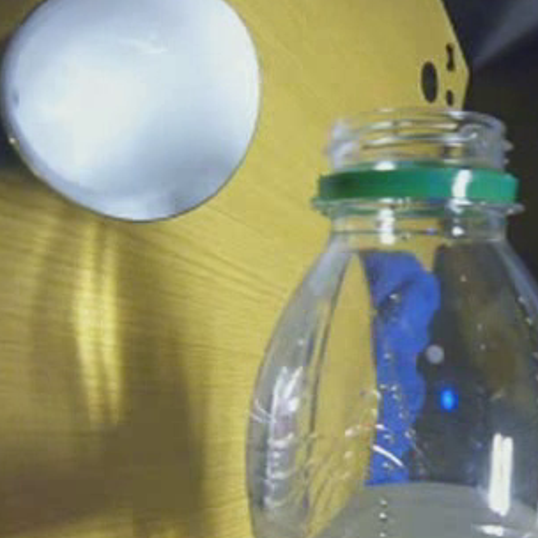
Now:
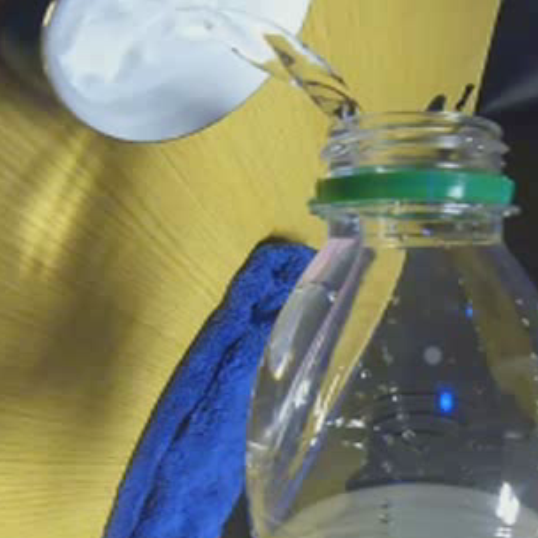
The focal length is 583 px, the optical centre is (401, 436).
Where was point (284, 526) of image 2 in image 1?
moved
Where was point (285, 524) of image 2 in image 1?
moved
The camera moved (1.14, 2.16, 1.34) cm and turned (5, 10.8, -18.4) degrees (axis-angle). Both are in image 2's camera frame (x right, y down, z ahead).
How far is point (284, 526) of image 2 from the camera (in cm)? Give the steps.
Same point in image 1: it moved, so can't triangulate
Depth by eye: about 10.1 cm
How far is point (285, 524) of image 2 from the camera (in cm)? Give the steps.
Same point in image 1: it moved, so can't triangulate
Depth by eye: about 10.0 cm
